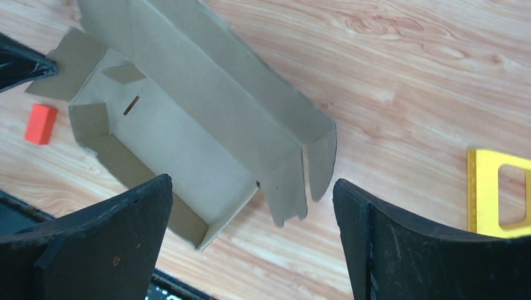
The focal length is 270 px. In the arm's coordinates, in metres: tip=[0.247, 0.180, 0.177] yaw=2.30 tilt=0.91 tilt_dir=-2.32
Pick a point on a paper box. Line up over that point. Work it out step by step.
Paper box: pixel (168, 131)
Where the gripper would land: (276, 167)
Gap right in the picture: about -0.134 m
Gap up in the picture: about 0.044 m
Picture right, in the arm's axes = (cos(yaw), sin(yaw)) = (cos(2.30), sin(2.30)) = (-0.666, 0.746)
Picture up, in the arm's axes = (-sin(yaw), cos(yaw)) = (-0.746, -0.666)
Move = gap right * picture right + gap up * picture up = -0.134 * (-0.666, 0.746) + 0.044 * (-0.746, -0.666) = (0.056, -0.129) m
Goal = tip + move = (0.247, 0.180) + (0.056, -0.129) = (0.303, 0.051) m
Distance to move = sqrt(0.056^2 + (-0.129)^2) = 0.141 m
Already lined up (within 0.02 m)? 0.141 >= 0.02, so no
